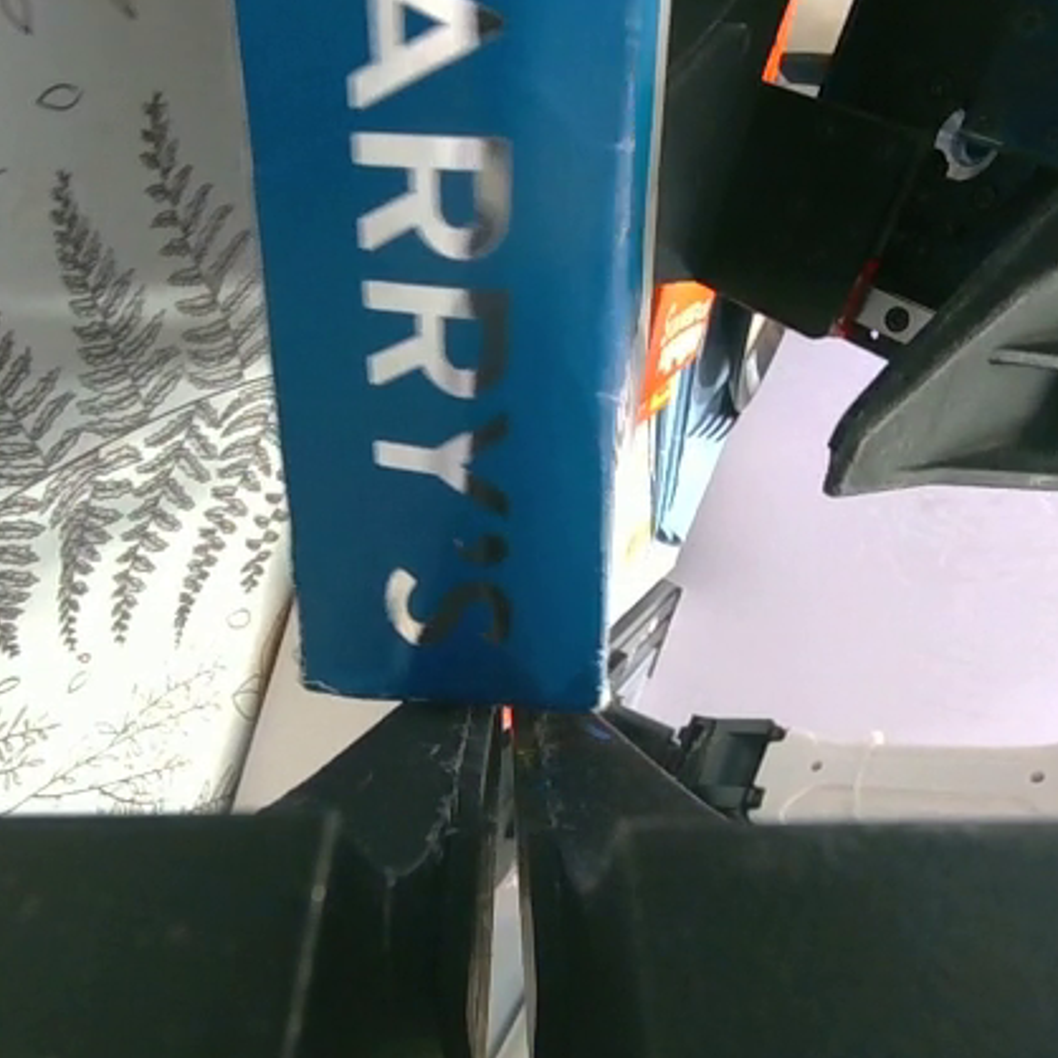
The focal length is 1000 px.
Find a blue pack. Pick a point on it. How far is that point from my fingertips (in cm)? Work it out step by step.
Where the fingertips would meet: at (505, 640), depth ≈ 14.9 cm
Blue pack: at (451, 62), depth ≈ 7.7 cm
Ahead = object depth − fingertip depth = 7.7 − 14.9 = -7.2 cm
Right of the fingertips ≈ -0.3 cm
Down from the fingertips ≈ -5.4 cm
Total distance = √(ahead² + right² + down²) = √((-7.2)² + (-0.3)² + (-5.4)²) = 9.0 cm
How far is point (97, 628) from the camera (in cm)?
17.1
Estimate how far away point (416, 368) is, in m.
0.088
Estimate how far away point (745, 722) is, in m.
0.622
